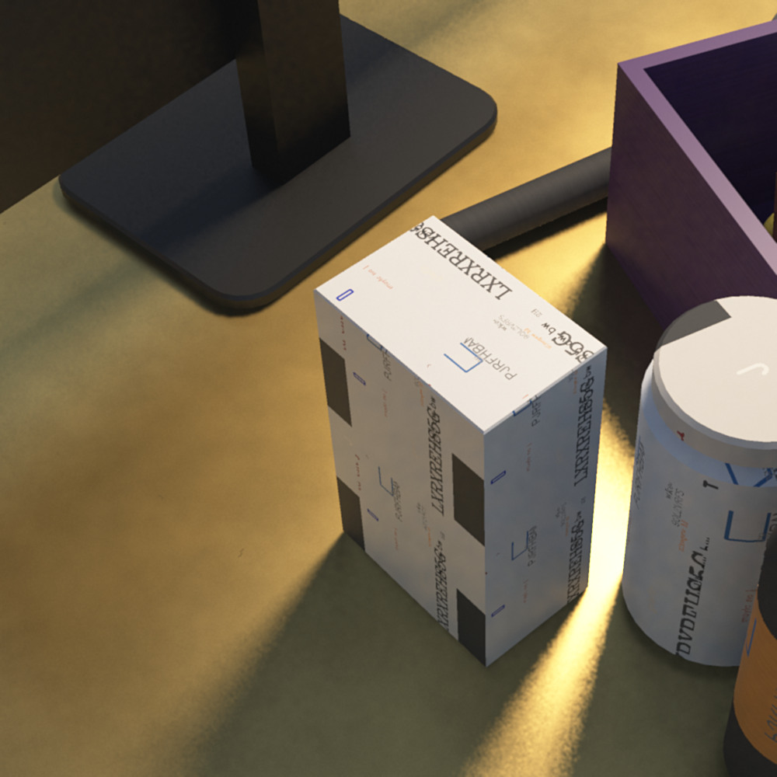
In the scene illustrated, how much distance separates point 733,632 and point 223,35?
15.94 inches

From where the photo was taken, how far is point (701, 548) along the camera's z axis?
623 millimetres

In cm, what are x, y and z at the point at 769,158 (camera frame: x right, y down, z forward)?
(20.3, -12.2, 84.8)

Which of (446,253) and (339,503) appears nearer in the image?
(446,253)

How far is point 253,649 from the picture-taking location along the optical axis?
27.78 inches

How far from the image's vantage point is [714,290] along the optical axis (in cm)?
74.1

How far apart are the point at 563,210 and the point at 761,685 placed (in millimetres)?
345

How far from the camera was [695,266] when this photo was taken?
75.5cm

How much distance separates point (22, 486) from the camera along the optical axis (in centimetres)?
77.3

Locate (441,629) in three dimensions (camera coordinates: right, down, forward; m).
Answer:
(0.024, 0.107, 0.707)

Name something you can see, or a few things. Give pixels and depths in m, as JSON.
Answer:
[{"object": "monitor", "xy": [200, 146], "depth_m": 0.917}]

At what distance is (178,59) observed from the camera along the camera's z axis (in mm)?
815

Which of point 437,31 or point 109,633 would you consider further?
point 437,31

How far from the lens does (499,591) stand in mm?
657

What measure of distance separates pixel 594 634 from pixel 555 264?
0.760 ft

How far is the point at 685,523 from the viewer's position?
0.618m

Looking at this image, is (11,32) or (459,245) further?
(11,32)

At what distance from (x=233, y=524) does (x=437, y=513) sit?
0.142 meters
